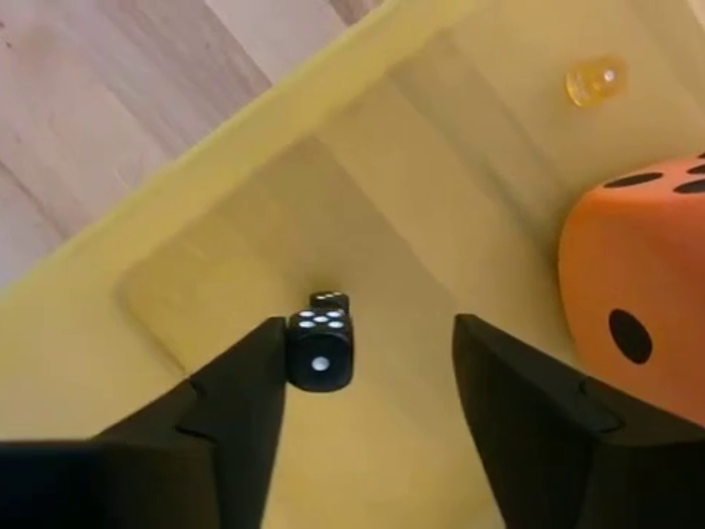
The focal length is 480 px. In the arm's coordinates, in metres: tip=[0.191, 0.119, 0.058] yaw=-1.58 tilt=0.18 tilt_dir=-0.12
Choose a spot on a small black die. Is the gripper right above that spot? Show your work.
Small black die: at (319, 347)
Where the gripper would land: (360, 276)
Offset right in the picture ~ -0.014 m
Offset up in the picture ~ 0.003 m
Picture right, in the arm's axes = (cos(yaw), sin(yaw)) = (cos(-1.58), sin(-1.58)) = (-0.009, -1.000)
Picture up, in the arm's axes = (-sin(yaw), cos(yaw)) = (1.000, -0.009)
Move = offset right * picture right + offset up * picture up = -0.014 * (-0.009, -1.000) + 0.003 * (1.000, -0.009) = (0.003, 0.014) m
Goal = tip + move = (0.191, 0.119) + (0.003, 0.014) = (0.194, 0.133) m
Distance to move = sqrt(0.003**2 + 0.014**2) = 0.014 m
Lined up (within 0.02 m)? 0.014 < 0.02, so yes
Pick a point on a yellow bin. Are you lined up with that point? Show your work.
Yellow bin: at (385, 185)
Where the gripper would land: (360, 276)
Offset right in the picture ~ 0.009 m
Offset up in the picture ~ 0.033 m
Picture right, in the arm's axes = (cos(yaw), sin(yaw)) = (cos(-1.58), sin(-1.58)) = (-0.009, -1.000)
Picture up, in the arm's axes = (-sin(yaw), cos(yaw)) = (1.000, -0.009)
Move = offset right * picture right + offset up * picture up = 0.009 * (-0.009, -1.000) + 0.033 * (1.000, -0.009) = (0.033, -0.009) m
Goal = tip + move = (0.191, 0.119) + (0.033, -0.009) = (0.224, 0.110) m
Distance to move = sqrt(0.033**2 + (-0.009)**2) = 0.034 m
Lined up (within 0.02 m)? 0.034 >= 0.02, so no
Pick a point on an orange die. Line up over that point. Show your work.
Orange die: at (685, 237)
Where the gripper would land: (360, 276)
Offset right in the picture ~ 0.077 m
Offset up in the picture ~ 0.023 m
Picture right, in the arm's axes = (cos(yaw), sin(yaw)) = (cos(-1.58), sin(-1.58)) = (-0.009, -1.000)
Picture up, in the arm's axes = (-sin(yaw), cos(yaw)) = (1.000, -0.009)
Move = offset right * picture right + offset up * picture up = 0.077 * (-0.009, -1.000) + 0.023 * (1.000, -0.009) = (0.022, -0.077) m
Goal = tip + move = (0.191, 0.119) + (0.022, -0.077) = (0.213, 0.042) m
Distance to move = sqrt(0.022**2 + (-0.077)**2) = 0.080 m
Lined up before the move (within 0.02 m)? 0.080 >= 0.02, so no
